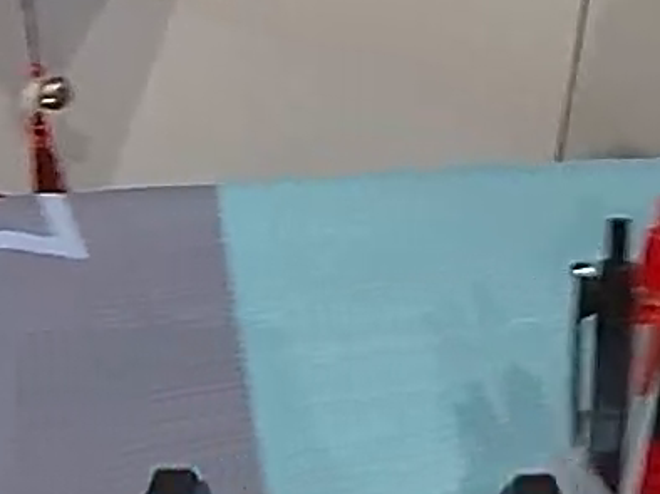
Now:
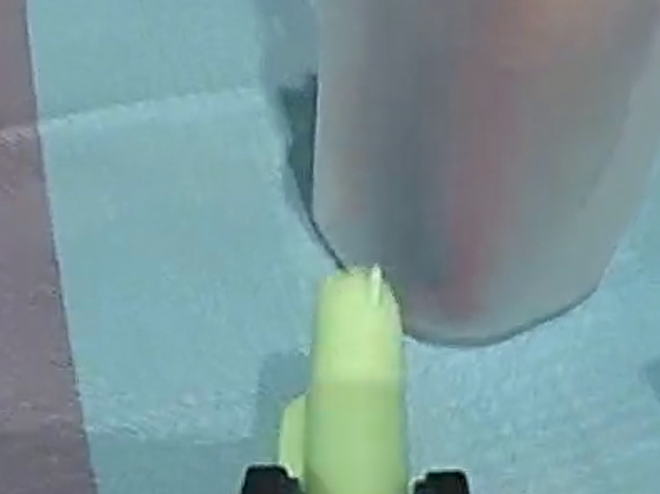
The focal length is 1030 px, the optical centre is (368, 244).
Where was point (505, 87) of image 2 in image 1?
out of view
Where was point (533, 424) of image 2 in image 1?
out of view
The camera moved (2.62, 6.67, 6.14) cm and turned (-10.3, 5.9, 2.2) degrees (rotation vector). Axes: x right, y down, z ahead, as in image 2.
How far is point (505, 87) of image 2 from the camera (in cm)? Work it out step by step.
Match in image 1: out of view, so can't triangulate
Depth by eye ≈ 17.1 cm
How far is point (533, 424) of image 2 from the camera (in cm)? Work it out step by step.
Match in image 1: out of view, so can't triangulate
Depth by eye ≈ 21.2 cm
